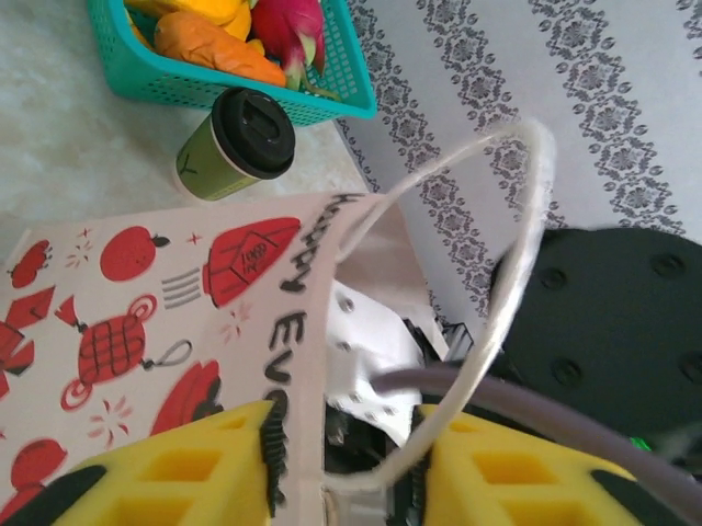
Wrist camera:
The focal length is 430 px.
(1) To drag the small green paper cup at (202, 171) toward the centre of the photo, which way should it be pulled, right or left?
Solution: right
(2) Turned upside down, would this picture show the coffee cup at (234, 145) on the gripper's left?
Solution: no
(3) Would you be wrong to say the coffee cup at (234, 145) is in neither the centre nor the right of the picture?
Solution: no
